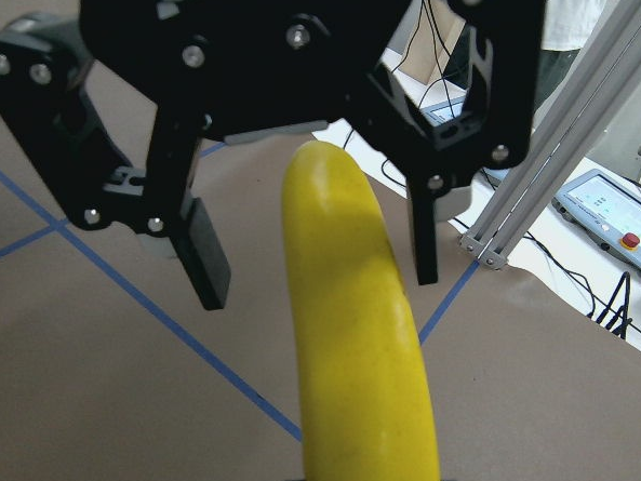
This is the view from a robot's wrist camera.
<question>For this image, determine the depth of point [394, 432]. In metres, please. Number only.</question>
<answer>0.125</answer>
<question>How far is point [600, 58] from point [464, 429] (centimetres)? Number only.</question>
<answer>40.7</answer>
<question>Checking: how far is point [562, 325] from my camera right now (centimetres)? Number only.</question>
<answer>65.9</answer>
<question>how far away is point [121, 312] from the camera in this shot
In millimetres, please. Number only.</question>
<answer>514</answer>
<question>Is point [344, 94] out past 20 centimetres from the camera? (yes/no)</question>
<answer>no</answer>
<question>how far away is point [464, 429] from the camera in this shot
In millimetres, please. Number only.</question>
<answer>518</answer>
